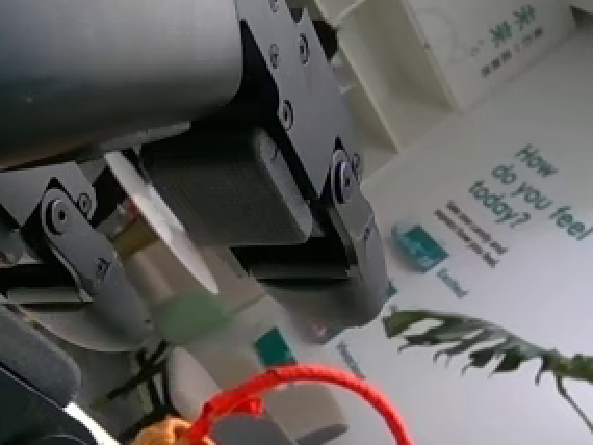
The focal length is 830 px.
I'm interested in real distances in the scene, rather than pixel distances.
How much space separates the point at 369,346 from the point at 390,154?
45.75 inches

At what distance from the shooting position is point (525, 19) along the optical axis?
13.681ft

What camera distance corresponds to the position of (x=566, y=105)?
12.830 ft

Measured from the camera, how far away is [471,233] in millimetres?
3701

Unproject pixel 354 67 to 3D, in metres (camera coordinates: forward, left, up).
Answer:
(4.127, -0.272, 0.737)

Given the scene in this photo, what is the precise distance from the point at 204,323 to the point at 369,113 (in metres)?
1.500

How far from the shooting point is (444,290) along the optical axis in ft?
11.709

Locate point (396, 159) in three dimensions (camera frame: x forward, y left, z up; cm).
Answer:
(429.3, -49.7, 31.1)

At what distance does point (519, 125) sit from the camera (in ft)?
13.091

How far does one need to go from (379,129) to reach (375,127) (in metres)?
0.024

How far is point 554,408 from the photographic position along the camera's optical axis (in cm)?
295.1

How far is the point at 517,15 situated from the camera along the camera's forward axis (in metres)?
4.150

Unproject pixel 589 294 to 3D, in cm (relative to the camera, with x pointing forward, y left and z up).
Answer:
(319.4, -110.6, -27.8)

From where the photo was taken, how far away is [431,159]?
13.618 ft

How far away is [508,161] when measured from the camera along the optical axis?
3.877 m
